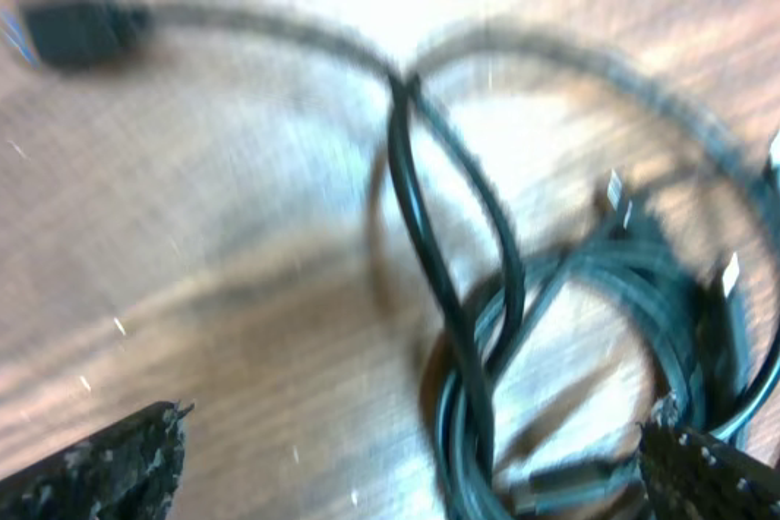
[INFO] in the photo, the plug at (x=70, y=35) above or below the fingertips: Above.
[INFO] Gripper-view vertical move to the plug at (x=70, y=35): Up.
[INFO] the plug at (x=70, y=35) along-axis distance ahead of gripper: 7.4 cm.
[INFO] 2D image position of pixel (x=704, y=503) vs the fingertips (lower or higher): Lower.
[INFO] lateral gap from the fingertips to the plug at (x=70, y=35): Left 9.6 cm.
